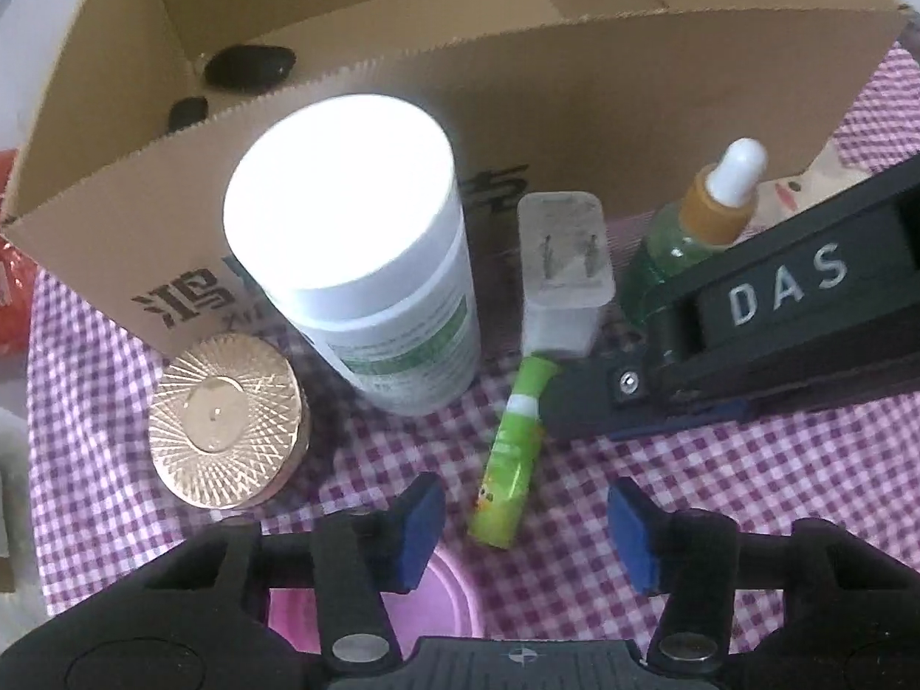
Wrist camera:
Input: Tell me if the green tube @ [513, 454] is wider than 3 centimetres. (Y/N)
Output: N
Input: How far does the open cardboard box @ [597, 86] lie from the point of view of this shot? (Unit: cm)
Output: 14.2
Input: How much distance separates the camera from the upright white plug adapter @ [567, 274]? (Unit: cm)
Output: 15.7
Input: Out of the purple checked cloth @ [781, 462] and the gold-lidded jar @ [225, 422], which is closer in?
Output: gold-lidded jar
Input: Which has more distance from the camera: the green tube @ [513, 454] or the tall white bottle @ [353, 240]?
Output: green tube
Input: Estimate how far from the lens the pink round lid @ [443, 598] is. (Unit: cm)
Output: 16.0
